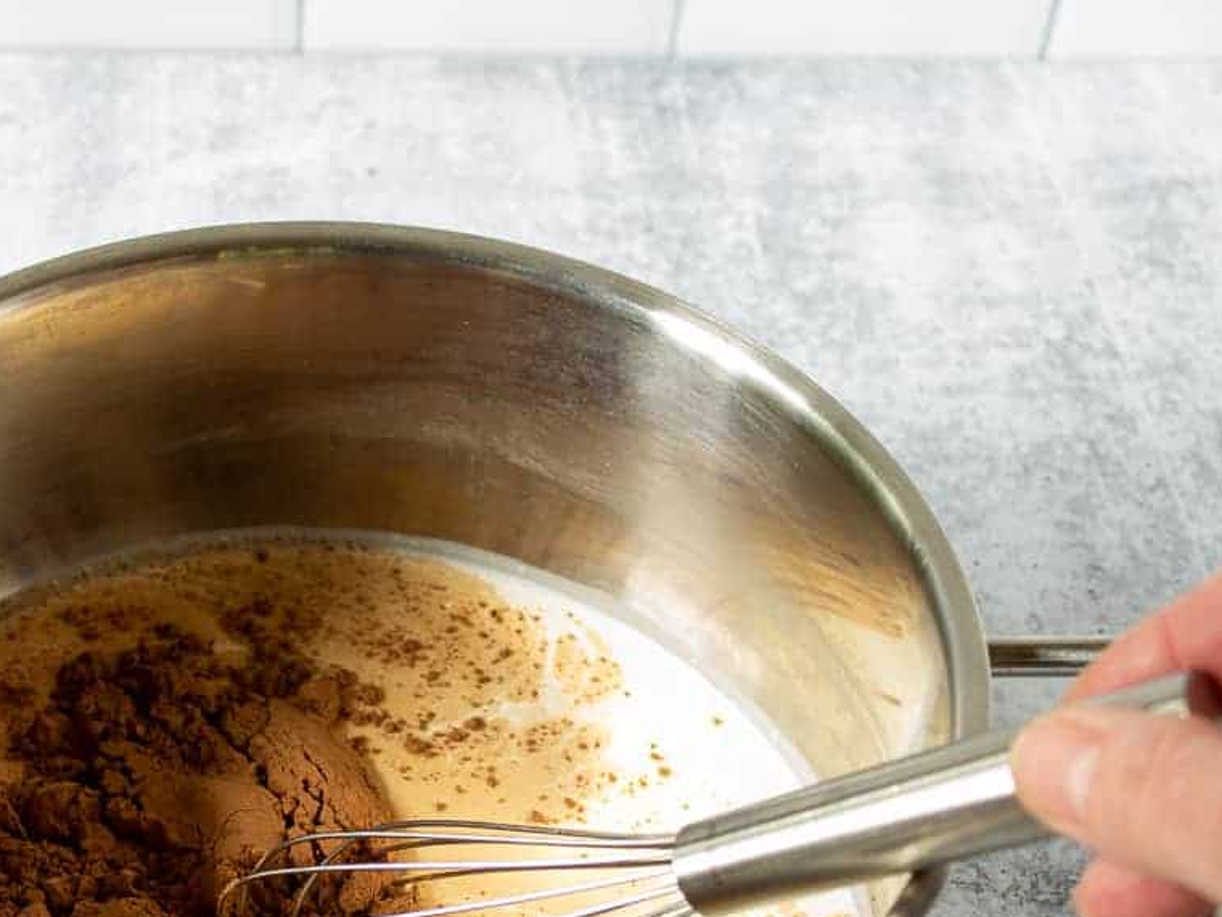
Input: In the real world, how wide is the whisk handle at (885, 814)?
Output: That'd be about 17 mm.
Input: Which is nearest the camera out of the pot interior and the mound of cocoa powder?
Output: The mound of cocoa powder is closer to the camera.
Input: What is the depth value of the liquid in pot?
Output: It's roughly 624 mm from the lens.
